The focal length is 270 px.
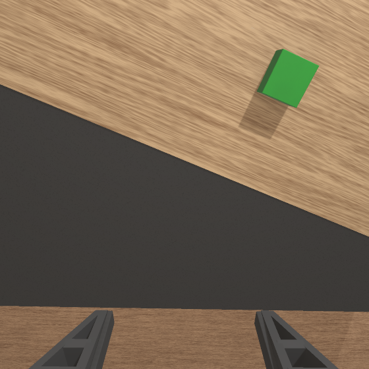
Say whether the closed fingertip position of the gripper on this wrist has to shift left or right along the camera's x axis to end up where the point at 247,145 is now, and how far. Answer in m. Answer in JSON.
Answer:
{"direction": "right", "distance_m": 0.068}

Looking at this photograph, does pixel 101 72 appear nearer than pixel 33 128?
Yes

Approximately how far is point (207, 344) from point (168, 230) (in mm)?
1458

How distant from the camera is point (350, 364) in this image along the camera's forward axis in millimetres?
1575

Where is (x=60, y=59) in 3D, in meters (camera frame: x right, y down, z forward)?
(-0.120, -0.121, 0.257)

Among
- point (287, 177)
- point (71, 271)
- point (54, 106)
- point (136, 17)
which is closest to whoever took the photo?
point (136, 17)

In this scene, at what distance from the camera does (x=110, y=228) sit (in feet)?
1.09

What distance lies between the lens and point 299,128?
283 mm

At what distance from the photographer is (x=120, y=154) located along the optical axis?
11.60 inches

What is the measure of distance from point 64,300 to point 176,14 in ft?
1.25

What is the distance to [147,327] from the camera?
145.1 centimetres

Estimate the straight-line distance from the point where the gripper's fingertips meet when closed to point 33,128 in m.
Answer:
0.27

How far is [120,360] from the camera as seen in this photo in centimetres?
155.5

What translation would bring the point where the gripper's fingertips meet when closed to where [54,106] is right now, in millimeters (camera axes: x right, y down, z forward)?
(-134, -129, 176)

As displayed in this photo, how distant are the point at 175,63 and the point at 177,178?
0.395ft

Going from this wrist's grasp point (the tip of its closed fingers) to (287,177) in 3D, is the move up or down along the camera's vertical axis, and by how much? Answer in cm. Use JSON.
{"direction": "up", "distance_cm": 5.7}

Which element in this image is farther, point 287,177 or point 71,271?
point 71,271

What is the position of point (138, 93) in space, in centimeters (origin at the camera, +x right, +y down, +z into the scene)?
(-4.6, -9.2, 26.9)

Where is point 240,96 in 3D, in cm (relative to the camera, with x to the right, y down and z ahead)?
(5.7, -9.0, 27.0)

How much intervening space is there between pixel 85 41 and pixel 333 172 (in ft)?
0.96

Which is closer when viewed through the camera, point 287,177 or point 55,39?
point 55,39

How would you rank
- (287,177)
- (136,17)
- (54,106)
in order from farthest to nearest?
(287,177) > (54,106) > (136,17)

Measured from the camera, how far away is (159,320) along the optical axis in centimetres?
143.0

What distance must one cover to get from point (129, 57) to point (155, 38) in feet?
0.10

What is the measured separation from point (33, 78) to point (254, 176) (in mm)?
252

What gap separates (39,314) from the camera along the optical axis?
4.634 feet

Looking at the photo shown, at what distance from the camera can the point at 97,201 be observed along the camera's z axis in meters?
0.32
